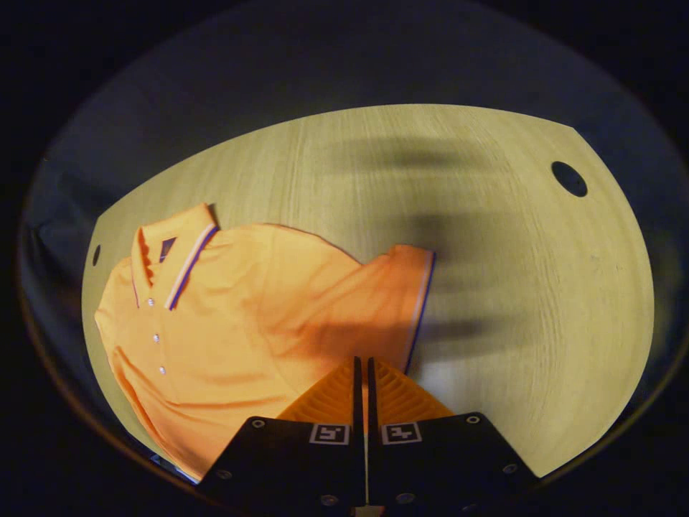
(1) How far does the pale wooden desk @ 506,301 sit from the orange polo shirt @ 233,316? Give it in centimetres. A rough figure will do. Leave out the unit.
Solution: 22
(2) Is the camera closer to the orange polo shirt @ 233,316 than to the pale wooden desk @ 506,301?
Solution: No.
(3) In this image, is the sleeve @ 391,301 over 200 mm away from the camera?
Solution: No.
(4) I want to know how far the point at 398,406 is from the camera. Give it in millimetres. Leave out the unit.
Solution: 86
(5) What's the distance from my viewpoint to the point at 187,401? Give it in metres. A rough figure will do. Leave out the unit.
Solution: 0.15
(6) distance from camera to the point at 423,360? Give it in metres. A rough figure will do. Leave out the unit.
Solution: 0.14
